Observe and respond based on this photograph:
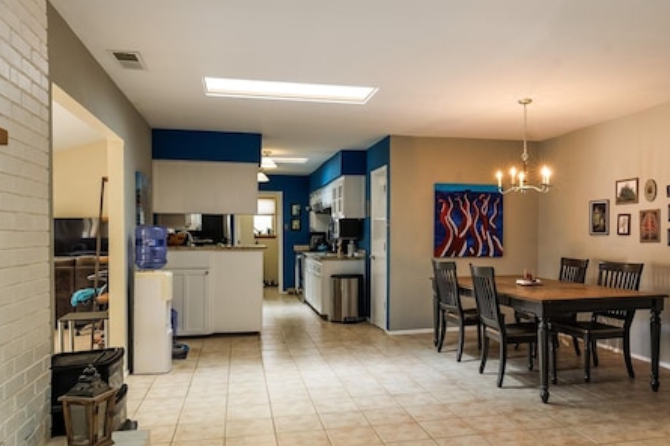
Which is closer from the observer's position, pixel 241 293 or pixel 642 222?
pixel 642 222

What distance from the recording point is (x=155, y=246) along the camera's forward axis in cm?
499

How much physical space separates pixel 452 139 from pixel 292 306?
3.93 meters

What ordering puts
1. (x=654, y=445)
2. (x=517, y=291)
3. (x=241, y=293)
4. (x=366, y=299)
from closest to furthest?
(x=654, y=445), (x=517, y=291), (x=241, y=293), (x=366, y=299)

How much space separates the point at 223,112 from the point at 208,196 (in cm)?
142

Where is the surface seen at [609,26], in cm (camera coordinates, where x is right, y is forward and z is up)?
(156, 304, 112)

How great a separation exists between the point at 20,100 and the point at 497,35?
250cm

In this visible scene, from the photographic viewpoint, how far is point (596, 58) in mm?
3597

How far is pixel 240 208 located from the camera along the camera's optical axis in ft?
22.0

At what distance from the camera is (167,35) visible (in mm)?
3370

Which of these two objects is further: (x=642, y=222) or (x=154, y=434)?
(x=642, y=222)

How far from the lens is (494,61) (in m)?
3.71

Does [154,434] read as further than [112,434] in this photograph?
Yes

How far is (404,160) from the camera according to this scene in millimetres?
6538

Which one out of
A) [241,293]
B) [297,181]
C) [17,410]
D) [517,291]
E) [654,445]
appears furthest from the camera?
[297,181]

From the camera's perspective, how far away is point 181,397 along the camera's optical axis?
408 centimetres

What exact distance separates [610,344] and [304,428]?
371 cm

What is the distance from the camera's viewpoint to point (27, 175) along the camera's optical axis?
2.30m

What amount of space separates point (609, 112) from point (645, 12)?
2553 millimetres

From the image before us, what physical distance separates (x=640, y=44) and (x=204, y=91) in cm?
329

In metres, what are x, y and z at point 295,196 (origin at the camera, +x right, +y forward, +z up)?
(-0.79, 11.39, 0.54)

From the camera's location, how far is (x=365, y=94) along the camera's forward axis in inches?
189

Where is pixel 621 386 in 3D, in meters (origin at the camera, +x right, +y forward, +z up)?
(2.26, 4.12, -1.29)
